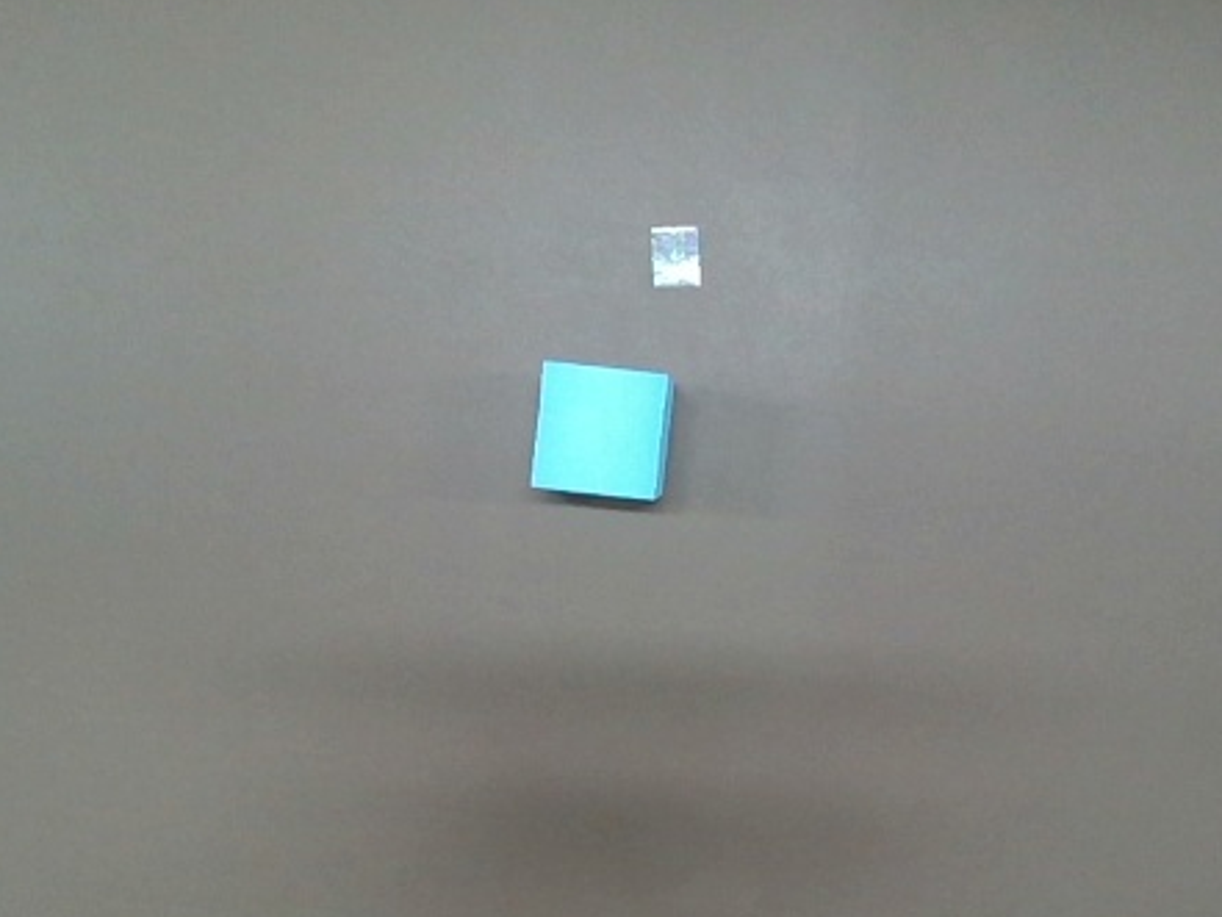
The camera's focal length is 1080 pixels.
**Planning a pinch grasp on the light blue block near (605, 416): how wide is it? Report lengths in cm.**
Measured across, the light blue block near (605, 416) comes to 6.4 cm.

